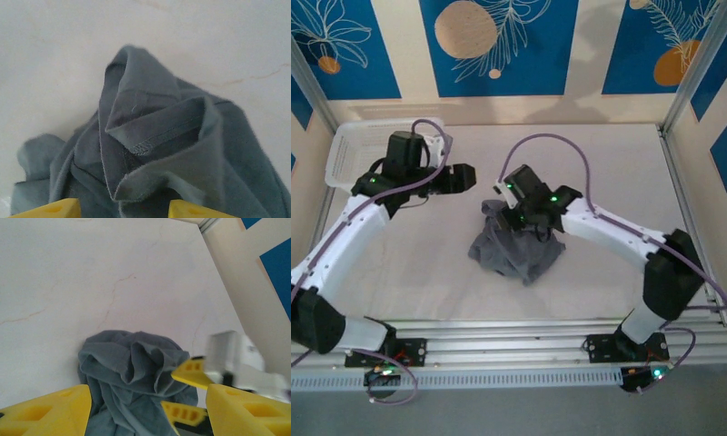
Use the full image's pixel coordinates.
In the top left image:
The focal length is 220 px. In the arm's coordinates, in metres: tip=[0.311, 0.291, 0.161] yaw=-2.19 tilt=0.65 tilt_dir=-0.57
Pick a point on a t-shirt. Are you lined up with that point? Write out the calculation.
T-shirt: at (166, 149)
Going straight down, the gripper lands at: (125, 202)
Gap right in the picture ≈ 0.024 m
Gap up in the picture ≈ 0.029 m
Picture right, in the arm's axes = (cos(yaw), sin(yaw)) = (cos(-2.19), sin(-2.19)) = (-0.580, -0.814)
Picture up, in the arm's axes = (-sin(yaw), cos(yaw)) = (0.814, -0.580)
Move = gap right × picture right + gap up × picture up = 0.024 × (-0.580, -0.814) + 0.029 × (0.814, -0.580) = (0.010, -0.036) m
New position = tip + move = (0.311, 0.291) + (0.010, -0.036) = (0.321, 0.255) m
Distance to move = √(0.010² + (-0.036)²) = 0.037 m
Lined up (within 0.02 m)? 0.037 ≥ 0.02, so no
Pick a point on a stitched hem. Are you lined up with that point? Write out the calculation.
Stitched hem: at (166, 138)
Going straight down, the gripper lands at: (125, 202)
Gap right in the picture ≈ 0.024 m
Gap up in the picture ≈ 0.035 m
Picture right, in the arm's axes = (cos(yaw), sin(yaw)) = (cos(-2.19), sin(-2.19)) = (-0.580, -0.814)
Picture up, in the arm's axes = (-sin(yaw), cos(yaw)) = (0.814, -0.580)
Move = gap right × picture right + gap up × picture up = 0.024 × (-0.580, -0.814) + 0.035 × (0.814, -0.580) = (0.015, -0.040) m
New position = tip + move = (0.311, 0.291) + (0.015, -0.040) = (0.326, 0.251) m
Distance to move = √(0.015² + (-0.040)²) = 0.043 m
Lined up (within 0.02 m)? 0.043 ≥ 0.02, so no
